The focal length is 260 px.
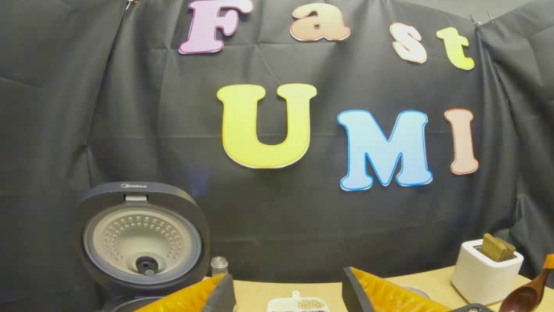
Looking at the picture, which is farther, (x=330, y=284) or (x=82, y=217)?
(x=330, y=284)

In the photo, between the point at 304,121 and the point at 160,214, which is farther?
the point at 304,121

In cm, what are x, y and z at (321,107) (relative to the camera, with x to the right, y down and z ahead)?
(16.3, -20.0, 89.0)

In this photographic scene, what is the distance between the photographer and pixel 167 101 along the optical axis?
34.63 inches

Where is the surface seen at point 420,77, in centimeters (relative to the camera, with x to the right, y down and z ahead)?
(62.2, -38.7, 91.1)

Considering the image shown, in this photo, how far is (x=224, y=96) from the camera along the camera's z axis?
2.859ft

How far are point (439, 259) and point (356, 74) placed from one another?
0.947m

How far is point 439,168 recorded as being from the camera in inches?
33.55

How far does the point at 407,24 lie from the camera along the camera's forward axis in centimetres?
95.7

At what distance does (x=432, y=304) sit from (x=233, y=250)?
83.2 centimetres

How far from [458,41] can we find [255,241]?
1479 mm

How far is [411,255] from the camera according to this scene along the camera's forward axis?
0.816m

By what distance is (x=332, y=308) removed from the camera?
1.876ft

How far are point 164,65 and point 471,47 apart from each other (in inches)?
61.18

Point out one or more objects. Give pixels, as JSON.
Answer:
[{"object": "white chopstick holder", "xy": [486, 273]}, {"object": "wooden spoon", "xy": [530, 293]}]

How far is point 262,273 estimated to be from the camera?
2.699 ft

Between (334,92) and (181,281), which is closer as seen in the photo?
(181,281)

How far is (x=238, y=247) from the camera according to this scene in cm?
82.9
